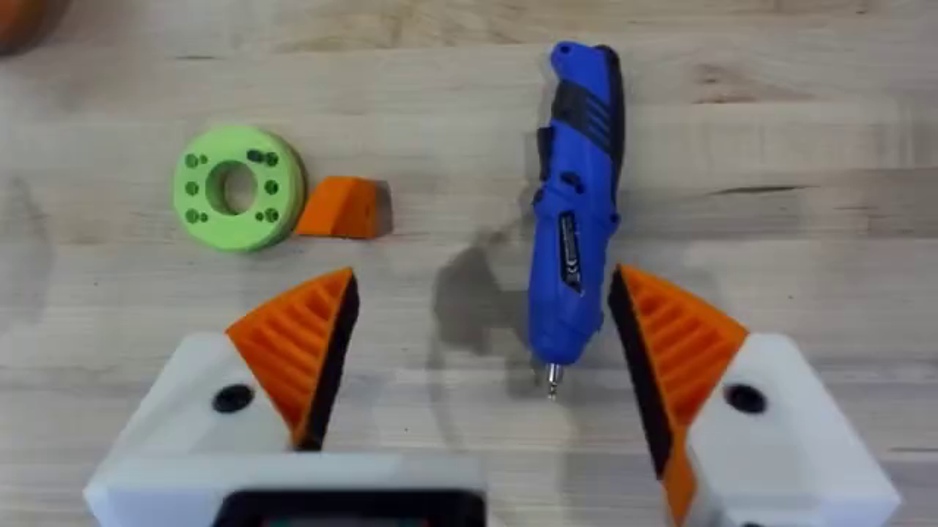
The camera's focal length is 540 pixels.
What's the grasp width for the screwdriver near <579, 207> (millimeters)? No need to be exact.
approximately 53 mm
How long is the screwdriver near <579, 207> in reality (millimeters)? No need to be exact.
approximately 198 mm
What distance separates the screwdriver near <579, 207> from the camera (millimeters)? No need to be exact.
approximately 327 mm
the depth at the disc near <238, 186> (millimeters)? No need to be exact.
approximately 386 mm
